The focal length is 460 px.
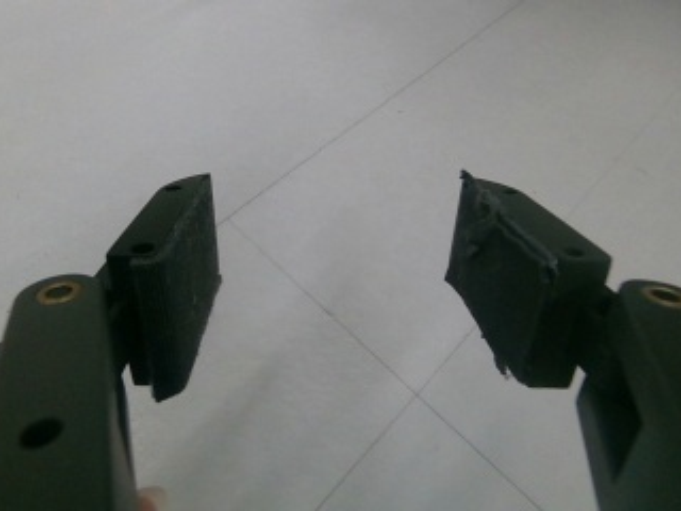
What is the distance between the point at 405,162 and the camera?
0.649 ft

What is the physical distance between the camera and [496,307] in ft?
0.32

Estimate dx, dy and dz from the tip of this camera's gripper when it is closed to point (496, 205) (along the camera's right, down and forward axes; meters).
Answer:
(0.036, -0.006, -0.009)

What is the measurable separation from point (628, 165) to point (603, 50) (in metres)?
0.08

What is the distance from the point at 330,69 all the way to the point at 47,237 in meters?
0.15

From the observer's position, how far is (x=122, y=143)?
187mm

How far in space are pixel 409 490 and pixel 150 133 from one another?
0.17 m

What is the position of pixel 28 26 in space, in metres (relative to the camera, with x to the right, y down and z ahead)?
(-0.157, -0.115, 0.219)

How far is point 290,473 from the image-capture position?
0.434 ft

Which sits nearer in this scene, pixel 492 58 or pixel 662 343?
pixel 662 343

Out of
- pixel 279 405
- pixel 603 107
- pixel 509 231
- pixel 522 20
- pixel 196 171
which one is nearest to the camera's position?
pixel 509 231

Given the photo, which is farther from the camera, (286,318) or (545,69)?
(545,69)

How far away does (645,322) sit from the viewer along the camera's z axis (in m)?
0.07

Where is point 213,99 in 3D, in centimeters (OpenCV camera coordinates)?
(-5.8, -7.1, 20.6)

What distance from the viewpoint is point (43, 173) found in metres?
0.18

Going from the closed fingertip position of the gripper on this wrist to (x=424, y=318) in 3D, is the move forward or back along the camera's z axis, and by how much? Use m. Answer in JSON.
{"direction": "forward", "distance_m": 0.054}

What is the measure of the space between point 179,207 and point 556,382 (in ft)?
0.27

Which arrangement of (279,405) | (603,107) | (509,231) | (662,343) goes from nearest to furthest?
(662,343)
(509,231)
(279,405)
(603,107)

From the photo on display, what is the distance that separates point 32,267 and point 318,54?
0.16 metres

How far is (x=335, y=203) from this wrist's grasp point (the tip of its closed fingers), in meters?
0.08

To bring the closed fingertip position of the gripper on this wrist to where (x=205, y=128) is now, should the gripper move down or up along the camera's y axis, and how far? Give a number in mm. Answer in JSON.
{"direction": "up", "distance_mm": 50}

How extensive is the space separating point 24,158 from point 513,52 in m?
0.24

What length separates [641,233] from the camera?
0.19 meters

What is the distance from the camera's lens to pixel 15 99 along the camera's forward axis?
19.4 cm

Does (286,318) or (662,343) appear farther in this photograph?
(286,318)

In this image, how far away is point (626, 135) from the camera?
21.9cm

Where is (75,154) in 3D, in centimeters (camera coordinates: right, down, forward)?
(-10.9, -4.2, 18.2)
